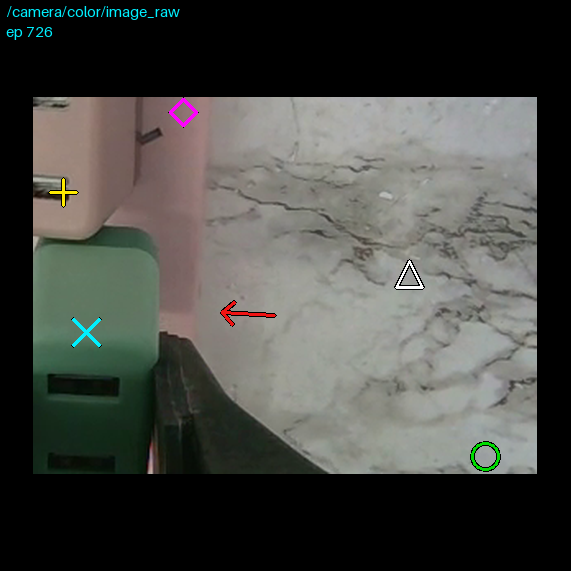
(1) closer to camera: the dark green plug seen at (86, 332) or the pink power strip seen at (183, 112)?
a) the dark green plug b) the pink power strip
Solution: a) the dark green plug
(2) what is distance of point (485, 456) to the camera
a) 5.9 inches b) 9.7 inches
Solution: b) 9.7 inches
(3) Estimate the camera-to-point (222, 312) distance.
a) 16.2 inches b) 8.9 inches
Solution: b) 8.9 inches
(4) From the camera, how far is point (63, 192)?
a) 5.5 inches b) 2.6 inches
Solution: a) 5.5 inches
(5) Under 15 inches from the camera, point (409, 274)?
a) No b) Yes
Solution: b) Yes
